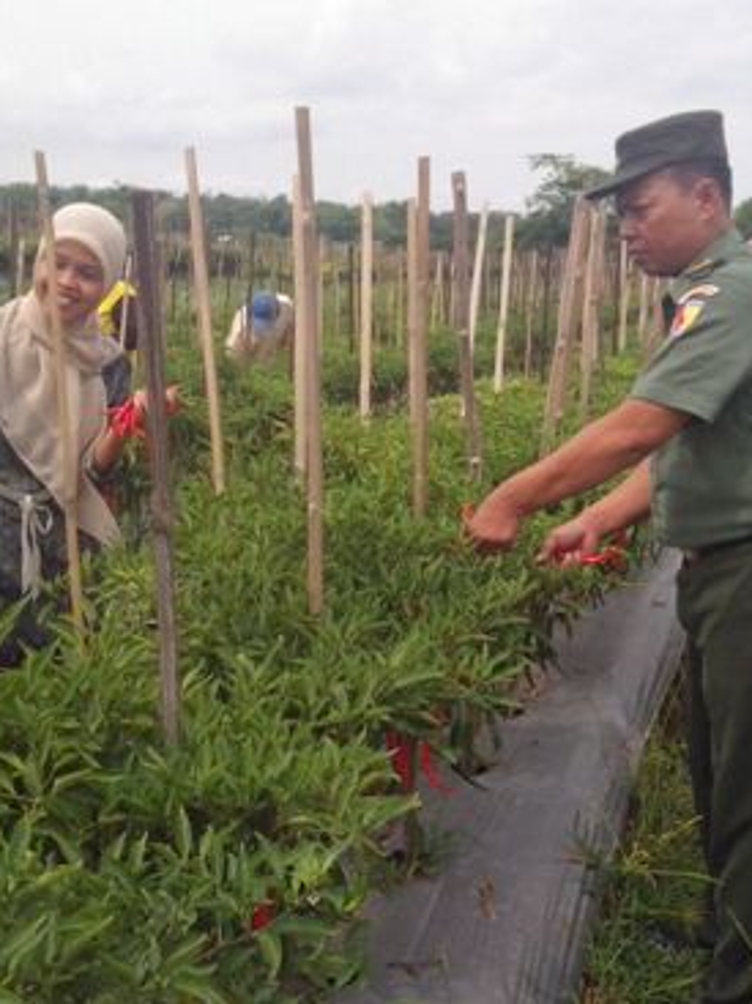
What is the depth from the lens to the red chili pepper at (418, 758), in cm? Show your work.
Opposite edges: (407, 735), (407, 792)
True span across the line of sight: about 11.3 cm
Apparent span = 792 - 735 = 57 px
Focal length: about 1330 px
Distance = focal length * true span / apparent span = 1330 * 11.3 / 57 = 263.7 cm
